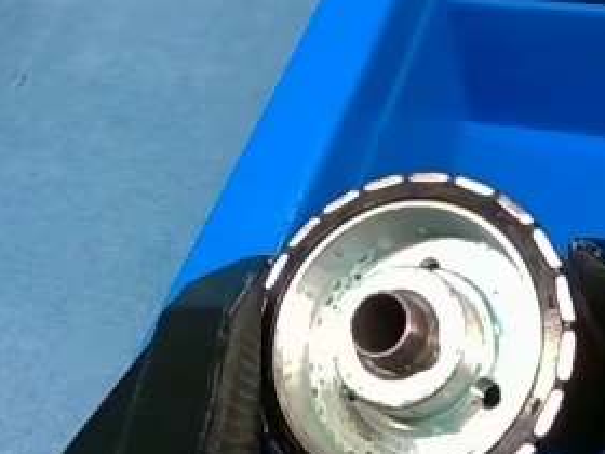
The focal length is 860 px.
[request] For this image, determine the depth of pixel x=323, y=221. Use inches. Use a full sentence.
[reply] The camera is separated from pixel x=323, y=221 by 4.0 in.
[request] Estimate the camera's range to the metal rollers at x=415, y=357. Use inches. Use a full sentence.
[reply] The depth of the metal rollers at x=415, y=357 is 3.4 in.
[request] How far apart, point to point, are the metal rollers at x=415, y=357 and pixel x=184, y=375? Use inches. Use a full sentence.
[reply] Measured point to point, the metal rollers at x=415, y=357 and pixel x=184, y=375 are 1.0 in apart.
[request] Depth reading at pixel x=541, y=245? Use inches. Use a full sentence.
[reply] Pixel x=541, y=245 lies at roughly 3.5 in from the camera.
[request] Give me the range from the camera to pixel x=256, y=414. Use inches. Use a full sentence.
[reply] The range from the camera to pixel x=256, y=414 is 3.5 in.
